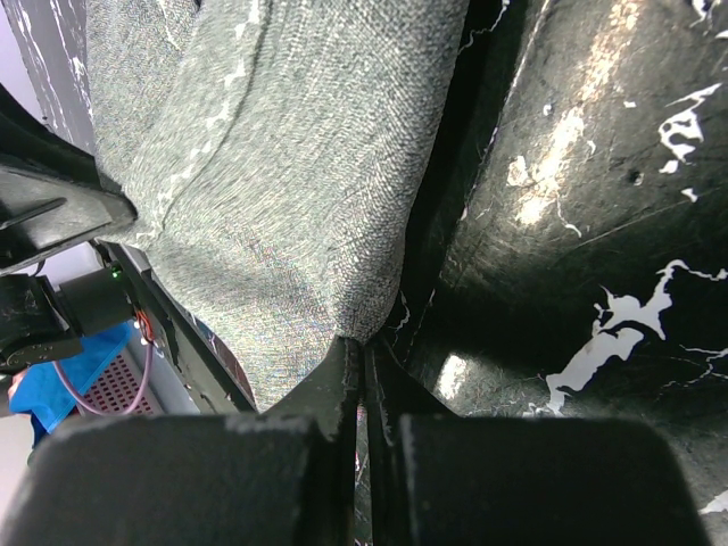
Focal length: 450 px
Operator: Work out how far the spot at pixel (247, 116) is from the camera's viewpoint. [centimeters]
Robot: approximately 14.8 centimeters
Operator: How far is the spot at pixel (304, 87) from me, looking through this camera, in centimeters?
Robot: approximately 12.3 centimeters
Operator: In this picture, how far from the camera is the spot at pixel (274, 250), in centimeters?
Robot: approximately 16.3 centimeters
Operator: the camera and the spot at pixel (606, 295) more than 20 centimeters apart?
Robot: no
